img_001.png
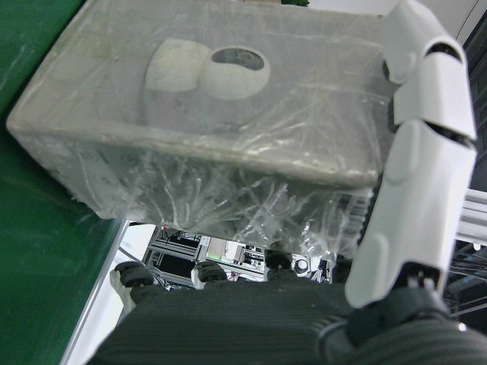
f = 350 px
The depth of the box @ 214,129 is 12.7 centimeters.
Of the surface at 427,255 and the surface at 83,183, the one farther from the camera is the surface at 83,183.
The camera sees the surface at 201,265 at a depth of 20.1 centimeters.
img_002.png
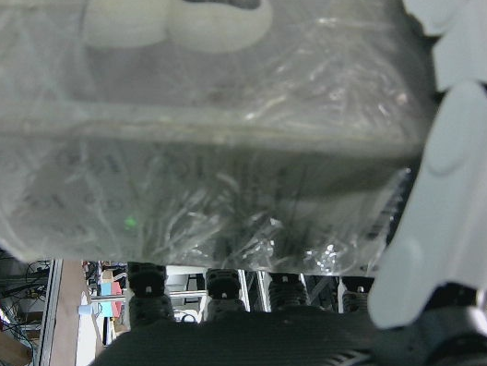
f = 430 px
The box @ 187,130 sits 10.5 centimeters from the camera.
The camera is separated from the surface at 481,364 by 7.5 centimeters.
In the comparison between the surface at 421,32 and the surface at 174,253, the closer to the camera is the surface at 421,32.
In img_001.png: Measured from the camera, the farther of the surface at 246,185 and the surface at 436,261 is the surface at 246,185.
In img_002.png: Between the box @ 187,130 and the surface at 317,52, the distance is 4.2 centimeters.
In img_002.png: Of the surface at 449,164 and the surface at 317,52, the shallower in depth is the surface at 449,164.
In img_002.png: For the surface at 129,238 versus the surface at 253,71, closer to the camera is the surface at 253,71.
